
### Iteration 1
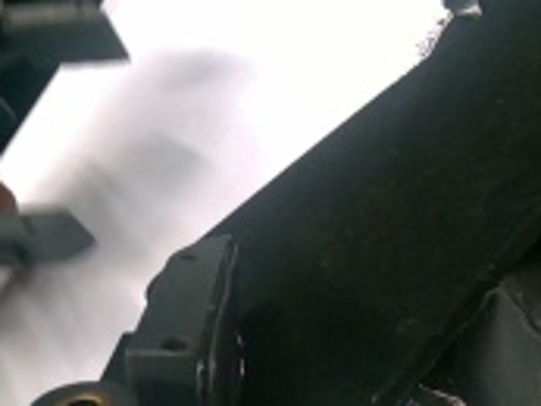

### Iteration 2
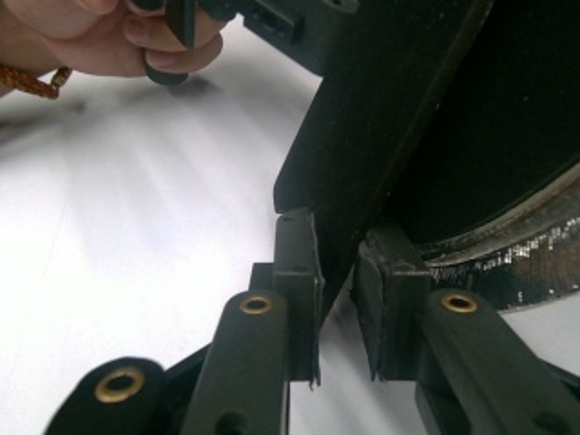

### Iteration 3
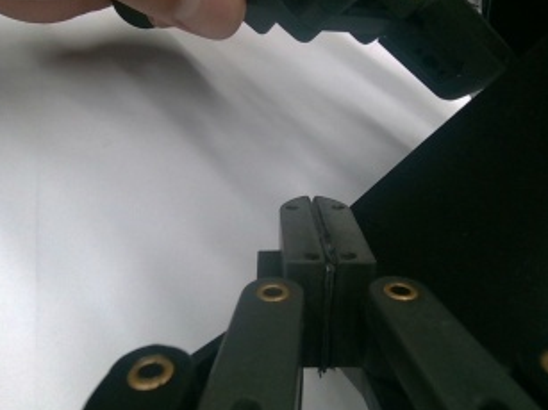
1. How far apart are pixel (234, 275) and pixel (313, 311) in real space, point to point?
5.0 centimeters
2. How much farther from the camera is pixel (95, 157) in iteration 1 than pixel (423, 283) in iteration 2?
26.6 centimeters
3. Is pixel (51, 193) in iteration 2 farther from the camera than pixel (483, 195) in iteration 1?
yes
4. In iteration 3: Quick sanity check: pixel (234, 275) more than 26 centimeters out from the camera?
no
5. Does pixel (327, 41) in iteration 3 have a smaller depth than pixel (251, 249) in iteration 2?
no
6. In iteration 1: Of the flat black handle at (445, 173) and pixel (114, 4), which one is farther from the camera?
pixel (114, 4)
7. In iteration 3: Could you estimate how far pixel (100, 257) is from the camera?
12.1 centimeters
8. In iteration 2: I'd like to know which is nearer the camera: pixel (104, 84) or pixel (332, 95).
pixel (332, 95)
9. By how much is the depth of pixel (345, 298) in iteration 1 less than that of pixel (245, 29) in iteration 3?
11.2 centimeters
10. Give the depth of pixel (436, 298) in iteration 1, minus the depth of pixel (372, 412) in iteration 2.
-2.6 centimeters
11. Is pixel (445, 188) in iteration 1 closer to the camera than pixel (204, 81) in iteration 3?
yes
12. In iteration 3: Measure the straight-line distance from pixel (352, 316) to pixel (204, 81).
13.3 centimeters
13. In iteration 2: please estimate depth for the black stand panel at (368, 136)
8.7 centimeters
